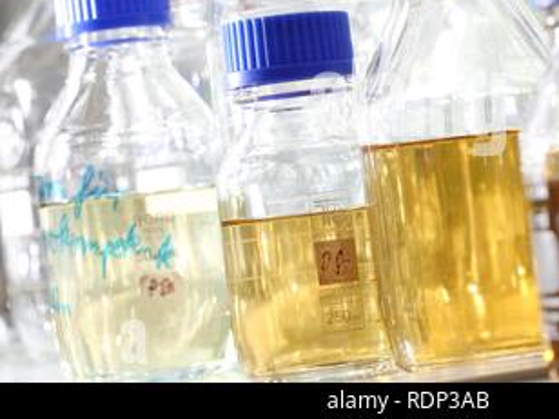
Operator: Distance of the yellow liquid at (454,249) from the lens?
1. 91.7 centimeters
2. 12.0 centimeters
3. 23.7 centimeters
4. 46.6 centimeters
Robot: 1. 91.7 centimeters
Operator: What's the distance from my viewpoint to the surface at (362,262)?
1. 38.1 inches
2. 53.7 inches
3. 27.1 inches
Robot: 1. 38.1 inches
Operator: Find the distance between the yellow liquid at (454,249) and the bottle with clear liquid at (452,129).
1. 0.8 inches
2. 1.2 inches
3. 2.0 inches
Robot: 3. 2.0 inches
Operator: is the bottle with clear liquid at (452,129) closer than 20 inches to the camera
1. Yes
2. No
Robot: 2. No
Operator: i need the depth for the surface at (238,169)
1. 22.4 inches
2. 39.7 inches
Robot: 2. 39.7 inches
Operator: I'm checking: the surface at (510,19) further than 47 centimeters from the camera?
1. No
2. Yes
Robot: 2. Yes
